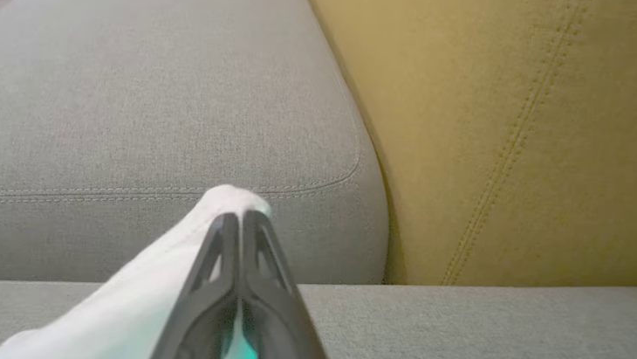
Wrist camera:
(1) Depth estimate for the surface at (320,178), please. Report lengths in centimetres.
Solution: 37.4 centimeters
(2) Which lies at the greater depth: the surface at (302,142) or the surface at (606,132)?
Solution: the surface at (302,142)
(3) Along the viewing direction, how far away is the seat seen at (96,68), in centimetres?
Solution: 42.6 centimeters
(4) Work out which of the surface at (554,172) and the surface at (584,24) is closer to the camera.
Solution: the surface at (584,24)
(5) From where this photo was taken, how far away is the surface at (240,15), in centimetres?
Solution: 60.0 centimeters
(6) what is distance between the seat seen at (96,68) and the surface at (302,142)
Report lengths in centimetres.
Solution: 23.9 centimeters
